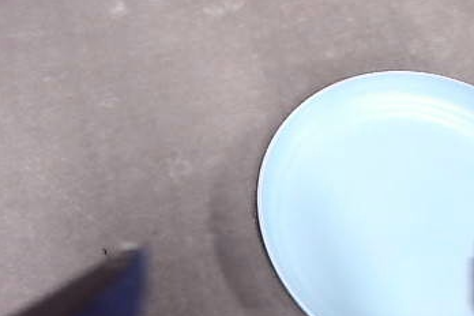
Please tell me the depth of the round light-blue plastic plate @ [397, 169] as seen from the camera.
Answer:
39.8cm
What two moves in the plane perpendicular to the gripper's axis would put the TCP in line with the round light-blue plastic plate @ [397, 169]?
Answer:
Right by 5.5cm, then down by 8.7cm
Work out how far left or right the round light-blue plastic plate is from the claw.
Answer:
Right by 5.5cm
